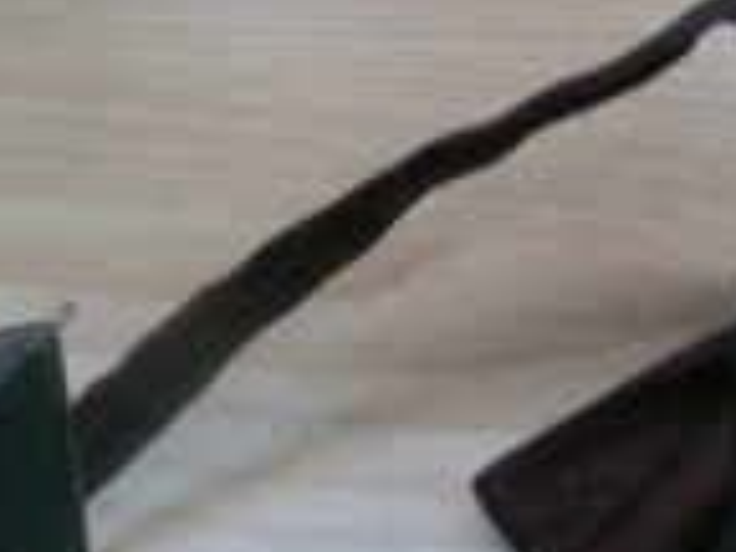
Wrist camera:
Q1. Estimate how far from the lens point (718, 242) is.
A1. 178 mm

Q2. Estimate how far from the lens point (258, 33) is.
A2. 233 mm

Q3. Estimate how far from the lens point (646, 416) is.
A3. 152 mm

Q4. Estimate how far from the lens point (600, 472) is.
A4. 149 mm

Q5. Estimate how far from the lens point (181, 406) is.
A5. 185 mm

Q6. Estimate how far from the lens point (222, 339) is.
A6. 190 mm

